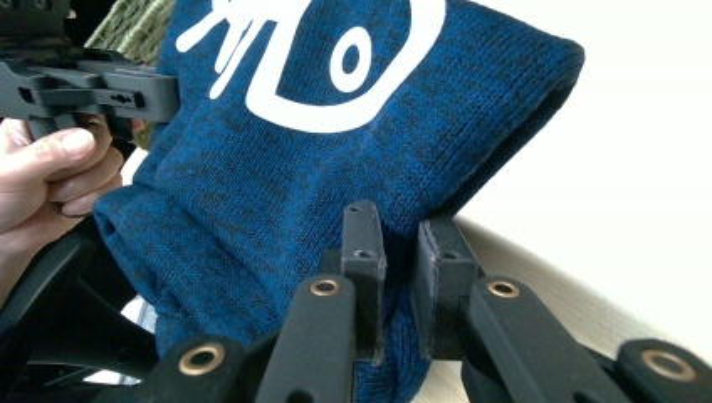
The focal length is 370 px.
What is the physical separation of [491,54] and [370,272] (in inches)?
2.39

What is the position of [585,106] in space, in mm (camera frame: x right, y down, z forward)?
(111, -46, 175)

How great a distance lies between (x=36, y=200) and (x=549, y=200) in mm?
300

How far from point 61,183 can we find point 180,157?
0.118m

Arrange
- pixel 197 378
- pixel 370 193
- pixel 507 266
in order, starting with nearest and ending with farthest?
pixel 197 378 < pixel 370 193 < pixel 507 266

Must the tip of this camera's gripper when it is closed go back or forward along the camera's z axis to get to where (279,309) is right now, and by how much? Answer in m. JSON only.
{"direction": "forward", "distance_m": 0.041}

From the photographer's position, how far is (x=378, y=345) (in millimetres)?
79

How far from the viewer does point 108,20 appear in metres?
0.487

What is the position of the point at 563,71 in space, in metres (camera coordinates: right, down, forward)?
(0.048, -0.030, 0.084)

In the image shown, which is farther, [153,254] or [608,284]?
[153,254]

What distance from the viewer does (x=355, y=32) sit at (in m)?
0.145

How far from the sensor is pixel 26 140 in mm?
234

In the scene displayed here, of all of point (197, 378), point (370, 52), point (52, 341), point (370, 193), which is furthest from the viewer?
point (52, 341)

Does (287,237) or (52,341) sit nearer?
(287,237)

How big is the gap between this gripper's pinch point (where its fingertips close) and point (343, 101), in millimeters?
57

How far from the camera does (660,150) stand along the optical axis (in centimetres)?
14.9

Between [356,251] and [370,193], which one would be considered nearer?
[356,251]

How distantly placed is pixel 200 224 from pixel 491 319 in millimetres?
153

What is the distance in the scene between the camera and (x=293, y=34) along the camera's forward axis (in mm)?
165

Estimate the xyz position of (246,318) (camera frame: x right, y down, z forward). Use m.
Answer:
(-0.046, 0.050, 0.155)

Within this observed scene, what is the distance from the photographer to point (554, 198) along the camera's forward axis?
0.164m

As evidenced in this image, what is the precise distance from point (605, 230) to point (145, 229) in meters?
0.205

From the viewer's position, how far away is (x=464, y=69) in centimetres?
9.2

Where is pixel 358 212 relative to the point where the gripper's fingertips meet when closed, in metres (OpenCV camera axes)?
(-0.008, -0.004, -0.015)

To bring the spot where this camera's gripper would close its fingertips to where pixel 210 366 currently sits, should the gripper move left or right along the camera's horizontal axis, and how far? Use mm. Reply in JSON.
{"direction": "left", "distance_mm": 30}

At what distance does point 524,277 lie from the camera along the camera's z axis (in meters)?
0.157

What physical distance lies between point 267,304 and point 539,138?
153 millimetres
